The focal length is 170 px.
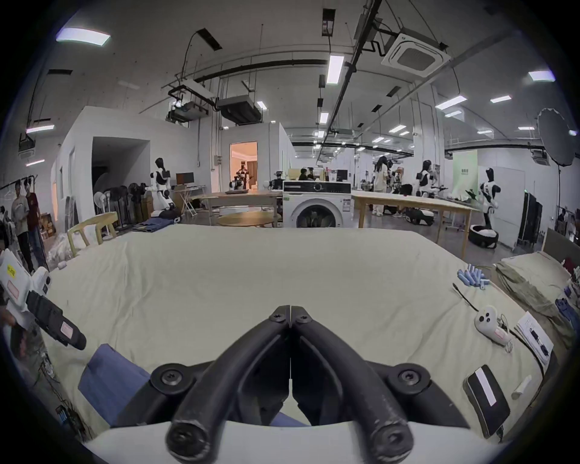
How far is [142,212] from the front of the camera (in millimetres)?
3539

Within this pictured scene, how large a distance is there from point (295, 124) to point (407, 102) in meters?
5.37

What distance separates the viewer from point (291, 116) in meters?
7.28

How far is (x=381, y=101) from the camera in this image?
5843 mm

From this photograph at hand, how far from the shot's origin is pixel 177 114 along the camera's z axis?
3935 mm

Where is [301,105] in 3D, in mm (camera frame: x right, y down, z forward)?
(573, -6076, 6795)

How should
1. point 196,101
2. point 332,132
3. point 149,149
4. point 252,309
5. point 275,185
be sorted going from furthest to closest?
point 332,132 > point 196,101 > point 149,149 > point 275,185 > point 252,309

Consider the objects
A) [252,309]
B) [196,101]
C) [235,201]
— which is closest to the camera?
[252,309]

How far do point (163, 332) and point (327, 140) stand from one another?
877.4 centimetres

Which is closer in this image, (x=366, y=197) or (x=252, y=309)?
(x=252, y=309)

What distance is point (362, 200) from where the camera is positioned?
1.36 metres

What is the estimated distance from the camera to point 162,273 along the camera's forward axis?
0.47m

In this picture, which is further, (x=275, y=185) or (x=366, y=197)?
(x=275, y=185)

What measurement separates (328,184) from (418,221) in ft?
10.98

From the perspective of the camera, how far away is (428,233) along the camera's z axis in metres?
2.79

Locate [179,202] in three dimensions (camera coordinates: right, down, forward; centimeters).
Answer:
(-314.2, -83.6, 420.5)

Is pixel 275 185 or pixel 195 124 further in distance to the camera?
pixel 195 124

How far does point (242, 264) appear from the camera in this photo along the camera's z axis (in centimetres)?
57.1

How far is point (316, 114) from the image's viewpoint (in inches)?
277.96

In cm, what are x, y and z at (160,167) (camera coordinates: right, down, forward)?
(-286.1, -142.1, 291.3)

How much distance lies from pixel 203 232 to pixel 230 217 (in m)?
1.11

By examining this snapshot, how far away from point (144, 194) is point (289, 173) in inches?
225.04

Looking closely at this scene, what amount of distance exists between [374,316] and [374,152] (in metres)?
8.33
